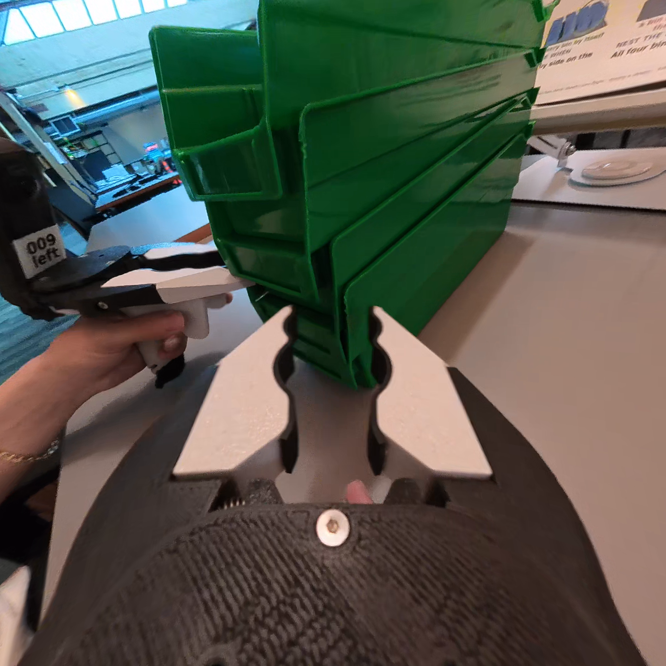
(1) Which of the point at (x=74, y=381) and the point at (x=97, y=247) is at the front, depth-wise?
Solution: the point at (x=74, y=381)
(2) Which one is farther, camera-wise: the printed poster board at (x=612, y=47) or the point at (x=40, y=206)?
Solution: the printed poster board at (x=612, y=47)
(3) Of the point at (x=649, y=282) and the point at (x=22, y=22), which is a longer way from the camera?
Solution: the point at (x=22, y=22)
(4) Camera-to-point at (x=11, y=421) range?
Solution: about 21.8 centimetres
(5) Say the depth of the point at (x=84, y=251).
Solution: about 291.8 centimetres
